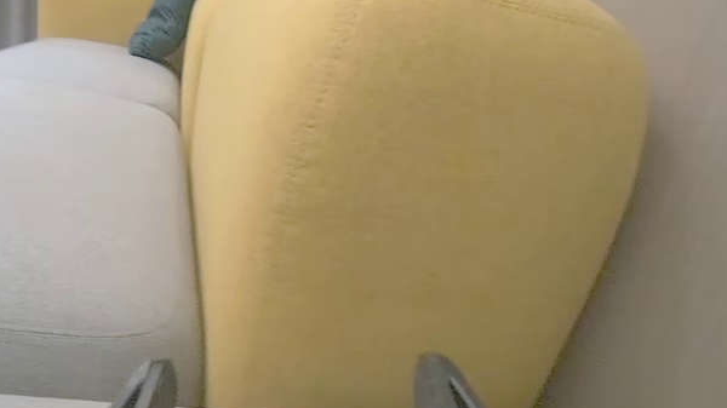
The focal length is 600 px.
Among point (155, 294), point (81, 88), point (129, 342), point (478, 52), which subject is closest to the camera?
point (478, 52)

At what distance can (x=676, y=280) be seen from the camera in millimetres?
470

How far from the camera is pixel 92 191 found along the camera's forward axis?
742 mm

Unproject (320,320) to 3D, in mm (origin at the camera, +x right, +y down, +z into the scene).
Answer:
(-34, 91, 468)

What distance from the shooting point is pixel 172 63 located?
2.272m

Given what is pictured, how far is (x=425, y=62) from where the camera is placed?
0.439 metres

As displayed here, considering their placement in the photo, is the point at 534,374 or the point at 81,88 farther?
the point at 81,88

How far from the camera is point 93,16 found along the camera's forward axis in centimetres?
248.2

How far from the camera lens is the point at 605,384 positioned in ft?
1.661

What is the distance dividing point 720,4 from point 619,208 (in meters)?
0.152

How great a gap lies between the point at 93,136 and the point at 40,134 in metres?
0.099

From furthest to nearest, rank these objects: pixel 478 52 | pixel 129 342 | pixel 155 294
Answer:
pixel 155 294 → pixel 129 342 → pixel 478 52

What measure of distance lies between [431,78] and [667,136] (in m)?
0.197

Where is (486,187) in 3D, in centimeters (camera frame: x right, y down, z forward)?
(8.9, -1.1, 46.7)

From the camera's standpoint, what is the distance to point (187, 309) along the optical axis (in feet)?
1.926

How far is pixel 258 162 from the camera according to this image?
47.7 cm

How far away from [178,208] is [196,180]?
0.105 meters

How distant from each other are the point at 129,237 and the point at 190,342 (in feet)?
0.546

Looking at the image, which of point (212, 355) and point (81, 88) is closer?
point (212, 355)

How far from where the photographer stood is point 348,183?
17.43 inches

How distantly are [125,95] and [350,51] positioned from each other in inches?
48.99

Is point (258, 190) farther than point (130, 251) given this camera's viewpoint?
No

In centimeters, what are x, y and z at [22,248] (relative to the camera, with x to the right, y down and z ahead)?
(-32.8, 3.9, 54.4)
